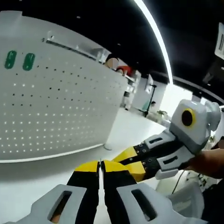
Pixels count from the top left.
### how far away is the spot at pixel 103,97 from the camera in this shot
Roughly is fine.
39 centimeters

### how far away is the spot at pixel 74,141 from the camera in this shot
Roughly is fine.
36 centimeters

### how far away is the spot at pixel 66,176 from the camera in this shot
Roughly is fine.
25 centimeters

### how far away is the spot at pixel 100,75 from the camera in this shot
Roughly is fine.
34 centimeters

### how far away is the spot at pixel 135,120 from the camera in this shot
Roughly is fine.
142 centimeters

